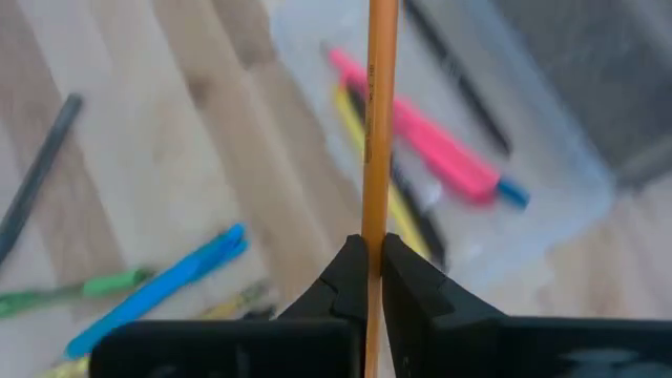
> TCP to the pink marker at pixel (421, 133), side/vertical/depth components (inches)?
1.9 inches to the right, 0.4 inches up, 5.4 inches forward.
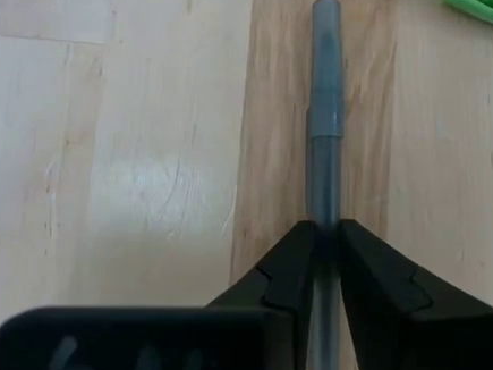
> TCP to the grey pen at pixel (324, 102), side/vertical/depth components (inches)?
0.1 inches to the left, 1.5 inches up, 0.2 inches forward.
